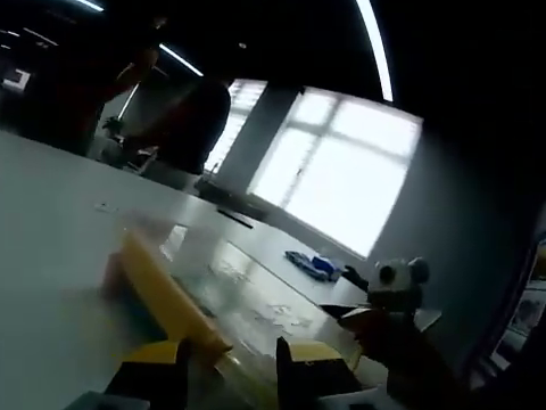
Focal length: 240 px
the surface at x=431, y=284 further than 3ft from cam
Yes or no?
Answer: yes
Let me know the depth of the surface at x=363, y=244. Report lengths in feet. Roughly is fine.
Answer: ~8ft
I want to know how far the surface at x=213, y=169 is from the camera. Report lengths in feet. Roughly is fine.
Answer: ~12ft
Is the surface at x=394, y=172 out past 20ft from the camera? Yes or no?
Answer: no
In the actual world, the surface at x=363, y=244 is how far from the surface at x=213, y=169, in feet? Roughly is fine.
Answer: ~8ft
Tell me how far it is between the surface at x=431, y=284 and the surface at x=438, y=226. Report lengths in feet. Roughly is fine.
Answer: ~2ft
